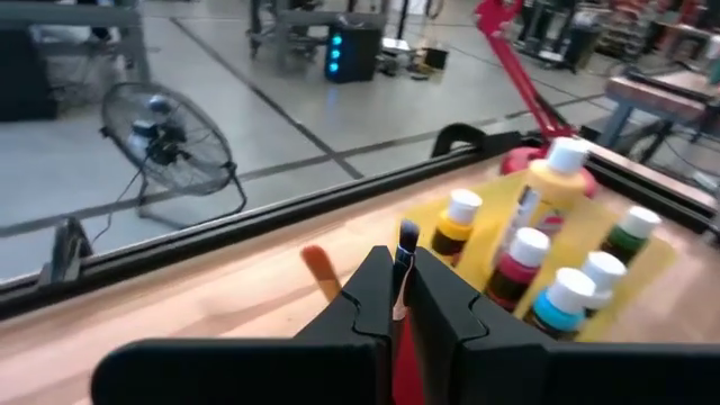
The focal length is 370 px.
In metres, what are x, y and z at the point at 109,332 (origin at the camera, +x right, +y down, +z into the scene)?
(-0.197, 0.099, 0.281)

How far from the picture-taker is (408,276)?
8.9cm

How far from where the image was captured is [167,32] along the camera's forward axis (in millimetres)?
3874

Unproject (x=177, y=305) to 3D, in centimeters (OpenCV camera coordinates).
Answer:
(-15.8, 8.5, 30.9)

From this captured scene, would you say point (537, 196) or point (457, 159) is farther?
point (457, 159)

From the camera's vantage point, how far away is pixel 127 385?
0.116ft

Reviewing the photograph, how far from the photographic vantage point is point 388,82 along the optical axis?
143.23 inches

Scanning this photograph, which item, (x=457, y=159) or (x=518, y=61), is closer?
(x=518, y=61)

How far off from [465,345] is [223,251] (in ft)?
1.145

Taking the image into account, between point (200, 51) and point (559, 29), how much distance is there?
4714 mm

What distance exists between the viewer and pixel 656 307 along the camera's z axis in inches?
15.82

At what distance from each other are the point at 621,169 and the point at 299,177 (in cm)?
160.0

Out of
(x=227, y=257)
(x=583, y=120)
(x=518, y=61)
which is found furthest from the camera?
(x=583, y=120)

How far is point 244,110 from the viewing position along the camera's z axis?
261.7 centimetres

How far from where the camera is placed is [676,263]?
47.6cm

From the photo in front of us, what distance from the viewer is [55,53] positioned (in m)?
2.381

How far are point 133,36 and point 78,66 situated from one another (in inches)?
18.39
